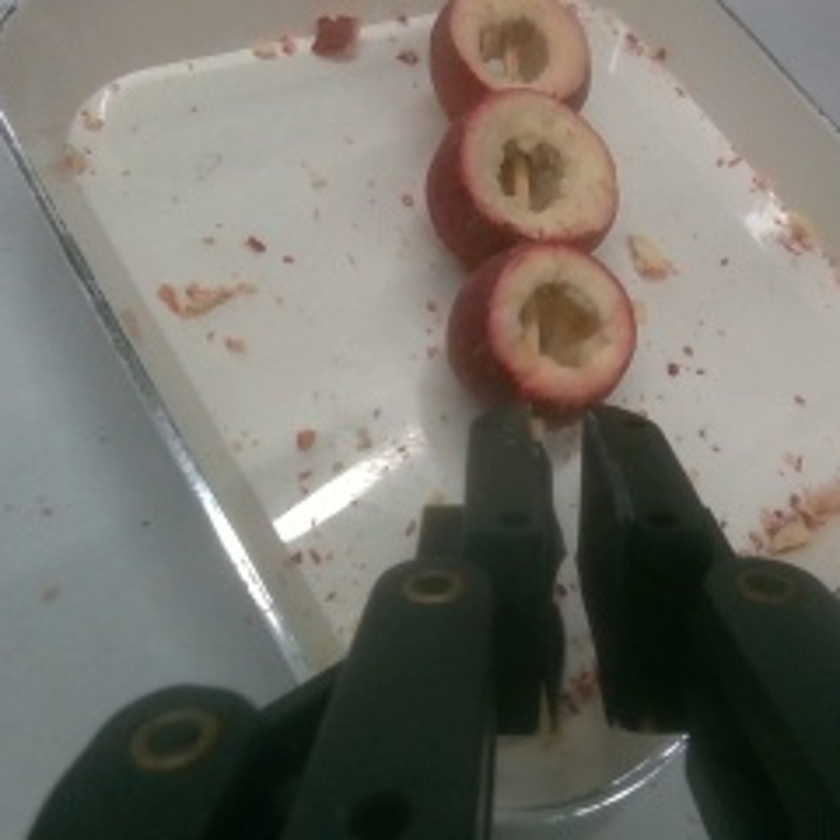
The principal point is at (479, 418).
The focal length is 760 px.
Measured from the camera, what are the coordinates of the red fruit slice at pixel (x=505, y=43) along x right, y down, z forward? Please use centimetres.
0.5, -6.9, 13.8
